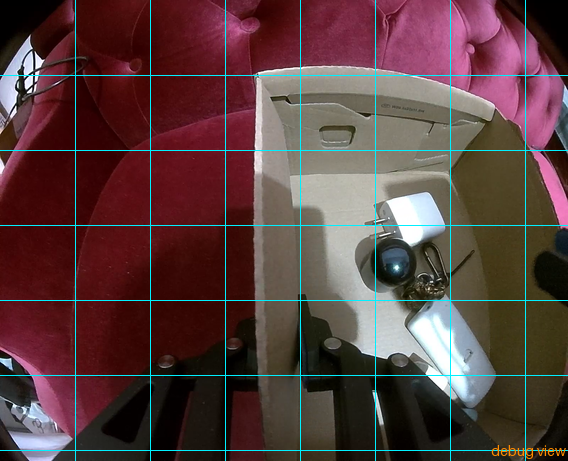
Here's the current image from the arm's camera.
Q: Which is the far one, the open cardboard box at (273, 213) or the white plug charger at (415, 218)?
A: The white plug charger.
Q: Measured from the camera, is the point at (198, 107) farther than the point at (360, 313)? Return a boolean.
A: True
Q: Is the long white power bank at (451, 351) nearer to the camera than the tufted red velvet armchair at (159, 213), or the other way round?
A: The long white power bank.
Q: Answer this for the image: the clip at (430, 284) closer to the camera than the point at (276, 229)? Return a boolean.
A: False
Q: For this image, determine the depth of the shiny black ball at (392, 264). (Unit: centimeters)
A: Around 14 cm.
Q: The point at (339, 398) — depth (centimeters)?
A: Around 6 cm.
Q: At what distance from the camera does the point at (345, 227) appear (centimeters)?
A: Around 19 cm.
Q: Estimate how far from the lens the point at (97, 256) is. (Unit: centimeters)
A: Around 22 cm.
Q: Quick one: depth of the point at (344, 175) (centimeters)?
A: Around 21 cm.
